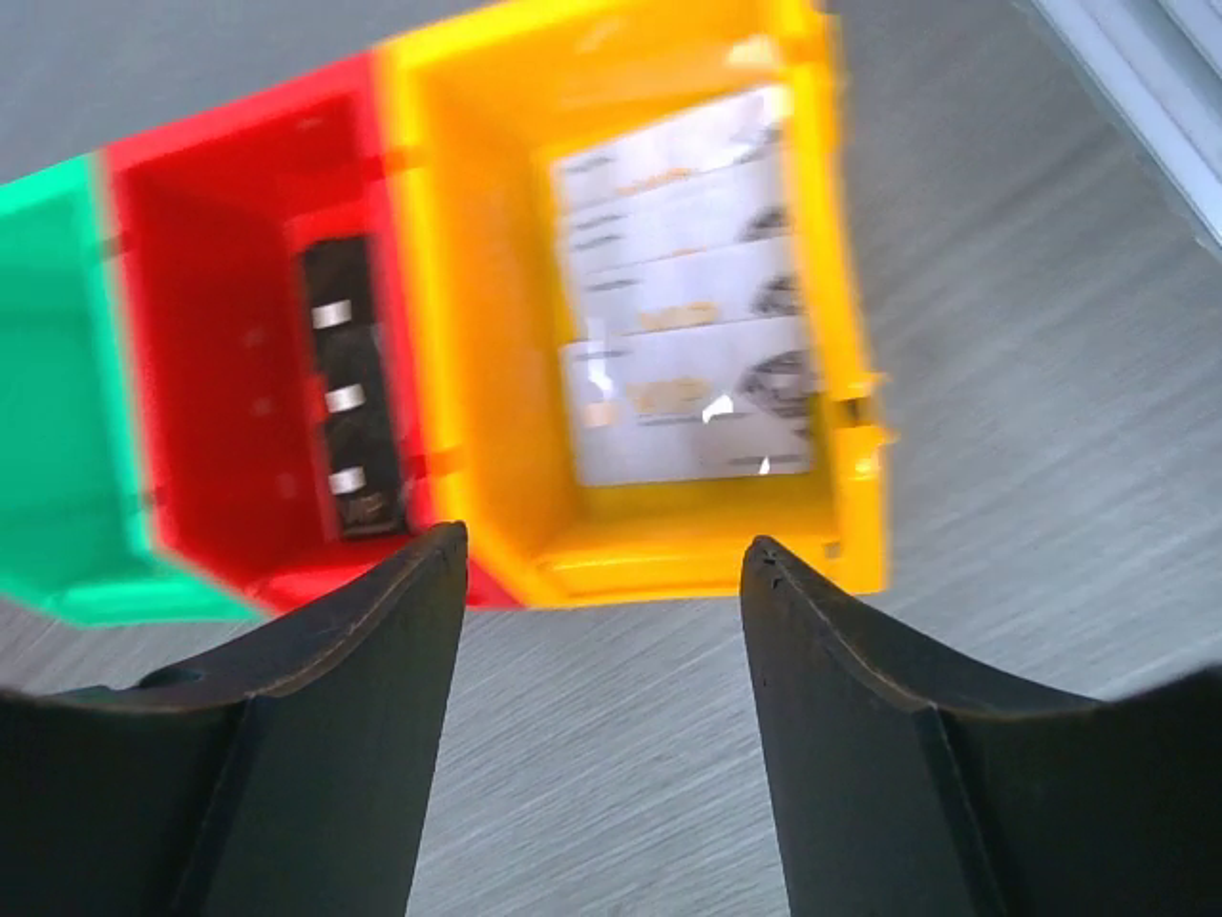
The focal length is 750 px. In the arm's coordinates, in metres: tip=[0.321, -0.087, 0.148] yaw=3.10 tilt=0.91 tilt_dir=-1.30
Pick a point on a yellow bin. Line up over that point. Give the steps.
Yellow bin: pixel (436, 287)
Where the gripper would land: (732, 501)
Offset right in the picture: about -0.071 m
Offset up in the picture: about 0.064 m
Picture right, in the arm's axes = (cos(yaw), sin(yaw)) = (cos(3.10), sin(3.10)) = (-0.999, 0.042)
Picture up, in the arm's axes = (-sin(yaw), cos(yaw)) = (-0.042, -0.999)
Move = offset right * picture right + offset up * picture up = -0.071 * (-0.999, 0.042) + 0.064 * (-0.042, -0.999) = (0.068, -0.067) m
Target = tip + move = (0.321, -0.087) + (0.068, -0.067) = (0.389, -0.154) m
Length of the move = sqrt(0.068^2 + (-0.067)^2) = 0.095 m
Lined up to begin with (within 0.02 m)? 0.095 >= 0.02, so no
